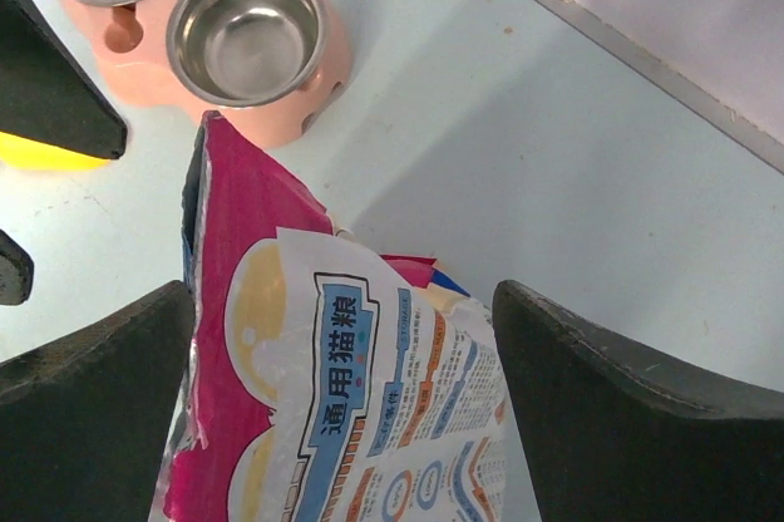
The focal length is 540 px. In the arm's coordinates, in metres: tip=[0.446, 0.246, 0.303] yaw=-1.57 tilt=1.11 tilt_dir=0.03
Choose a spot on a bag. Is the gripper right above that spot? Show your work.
Bag: at (358, 375)
Spot straight below the gripper: (353, 307)
Offset right in the picture ≈ 0.001 m
Offset up in the picture ≈ -0.025 m
Picture right, in the arm's axes = (cos(yaw), sin(yaw)) = (cos(-1.57), sin(-1.57)) = (0.001, -1.000)
Picture up, in the arm's axes = (-sin(yaw), cos(yaw)) = (1.000, 0.001)
Move = offset right × picture right + offset up × picture up = 0.001 × (0.001, -1.000) + (-0.025) × (1.000, 0.001) = (-0.025, -0.001) m
Target = tip + move = (0.446, 0.246) + (-0.025, -0.001) = (0.421, 0.245) m
Distance to move = √((-0.025)² + (-0.001)²) = 0.025 m
Lined up (within 0.02 m)? 0.025 ≥ 0.02, so no
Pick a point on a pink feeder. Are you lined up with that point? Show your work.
Pink feeder: at (220, 37)
Spot straight below the gripper: (353, 307)
Offset right in the picture ≈ -0.129 m
Offset up in the picture ≈ 0.257 m
Picture right, in the arm's axes = (cos(yaw), sin(yaw)) = (cos(-1.57), sin(-1.57)) = (0.001, -1.000)
Picture up, in the arm's axes = (-sin(yaw), cos(yaw)) = (1.000, 0.001)
Move = offset right × picture right + offset up × picture up = -0.129 × (0.001, -1.000) + 0.257 × (1.000, 0.001) = (0.257, 0.129) m
Target = tip + move = (0.446, 0.246) + (0.257, 0.129) = (0.703, 0.375) m
Distance to move = √(0.257² + 0.129²) = 0.288 m
Lined up (within 0.02 m)? 0.288 ≥ 0.02, so no
